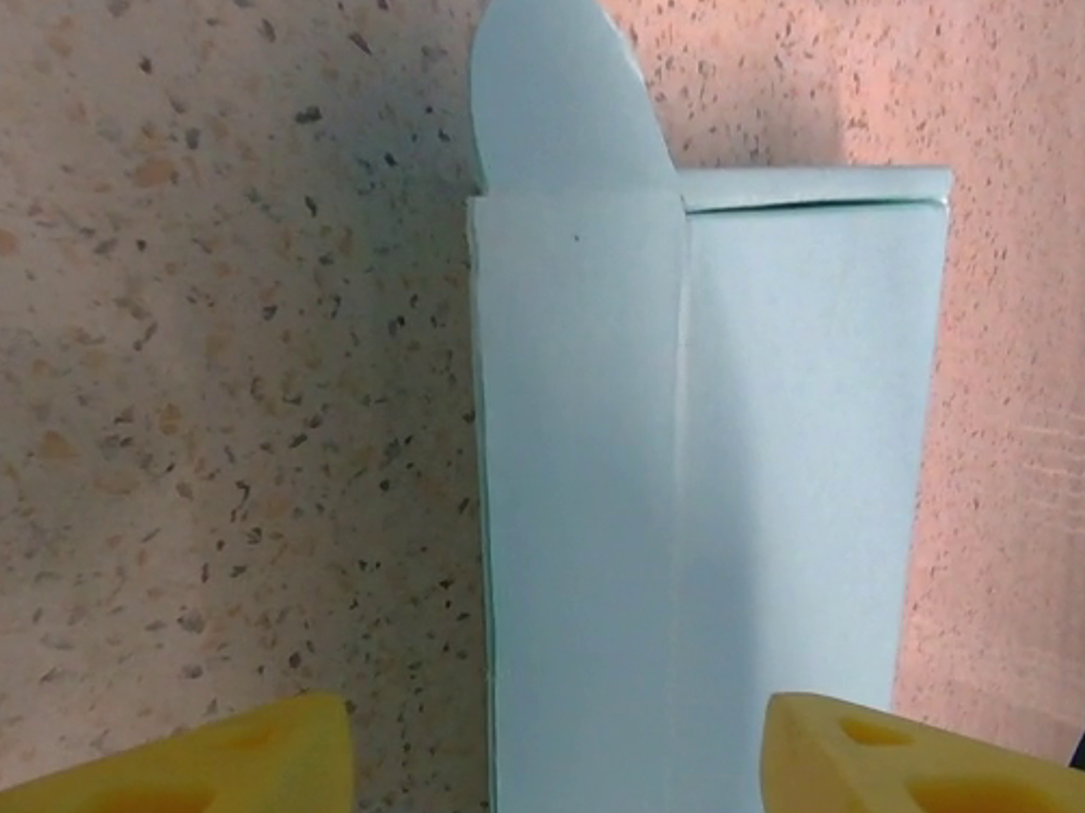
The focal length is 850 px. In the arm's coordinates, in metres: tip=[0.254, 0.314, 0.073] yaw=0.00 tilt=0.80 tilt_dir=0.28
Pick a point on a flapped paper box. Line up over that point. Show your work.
Flapped paper box: pixel (714, 520)
Spot straight below the gripper: (283, 569)
Error right in the picture: about 0.055 m
Error up in the picture: about 0.006 m
Picture right, in the arm's axes = (cos(yaw), sin(yaw)) = (cos(0.00), sin(0.00)) = (1.000, 0.000)
Picture up, in the arm's axes = (-sin(yaw), cos(yaw)) = (0.000, 1.000)
Move = error right * picture right + error up * picture up = 0.055 * (1.000, 0.000) + 0.006 * (0.000, 1.000) = (0.055, 0.006) m
Target = tip + move = (0.254, 0.314) + (0.055, 0.006) = (0.309, 0.320) m
Length of the move = sqrt(0.055^2 + 0.006^2) = 0.055 m
Lined up already (within 0.02 m)? 0.055 >= 0.02, so no
